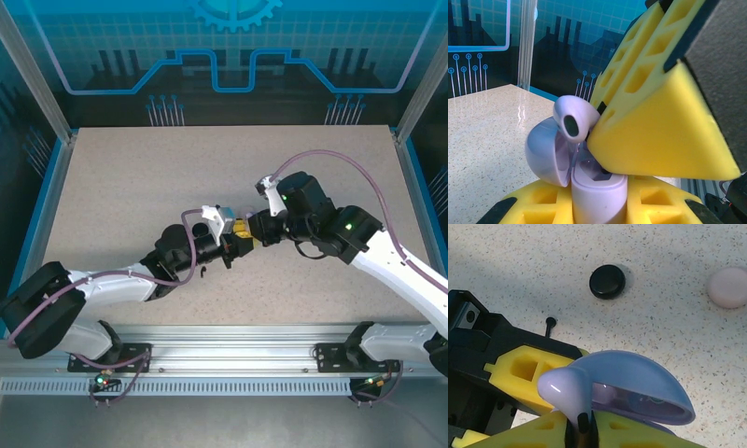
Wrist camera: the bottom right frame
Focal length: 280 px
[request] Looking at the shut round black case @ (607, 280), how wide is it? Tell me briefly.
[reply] 0.05 m wide.
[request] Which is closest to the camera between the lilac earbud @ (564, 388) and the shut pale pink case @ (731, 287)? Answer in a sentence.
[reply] The lilac earbud is closest.
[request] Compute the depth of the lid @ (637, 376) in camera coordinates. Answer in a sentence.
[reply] It's 0.09 m away.
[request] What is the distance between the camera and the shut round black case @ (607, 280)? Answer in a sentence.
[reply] The shut round black case @ (607, 280) sits about 0.38 m away.
